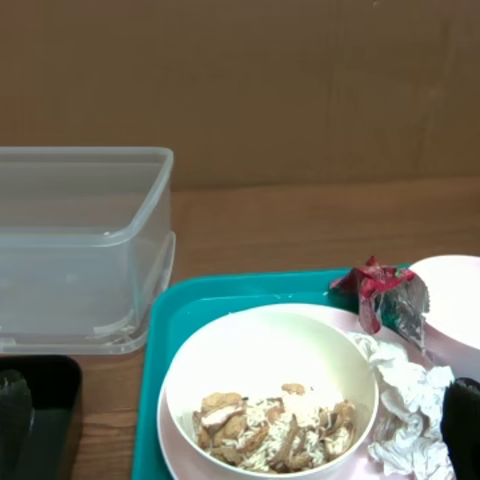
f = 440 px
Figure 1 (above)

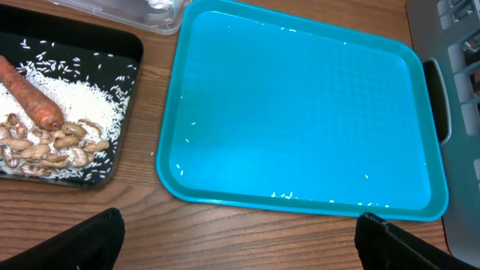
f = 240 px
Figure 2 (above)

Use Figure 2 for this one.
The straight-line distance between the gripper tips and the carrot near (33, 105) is 27.6 centimeters.
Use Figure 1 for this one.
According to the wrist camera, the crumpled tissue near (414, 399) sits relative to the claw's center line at 10.7 centimeters down.
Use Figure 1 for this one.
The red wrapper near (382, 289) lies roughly 21.4 centimeters from the fingertips.
